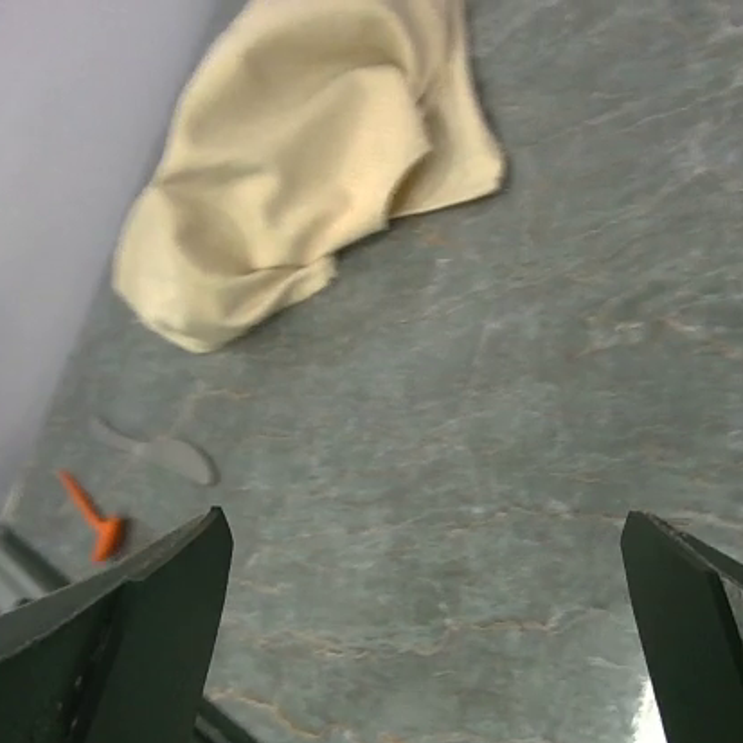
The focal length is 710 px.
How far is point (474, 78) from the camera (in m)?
0.429
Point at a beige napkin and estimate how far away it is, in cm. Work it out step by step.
Position in the image: (326, 121)
Endpoints: (225, 33), (346, 243)
Size in the image = sqrt((346 - 225)**2 + (243 - 33)**2) = 242 px
Real size ~ 14.0 cm
Distance = focal length * real size / size in the image = 710 * 14.0 / 242 = 41.1 cm
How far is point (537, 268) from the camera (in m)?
0.352
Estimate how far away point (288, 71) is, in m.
0.426
